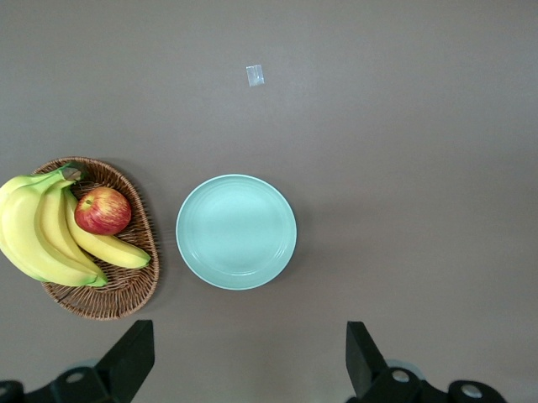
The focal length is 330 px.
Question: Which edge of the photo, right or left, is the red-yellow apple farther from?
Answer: right

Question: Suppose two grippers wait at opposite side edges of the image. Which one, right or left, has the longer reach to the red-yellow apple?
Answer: right

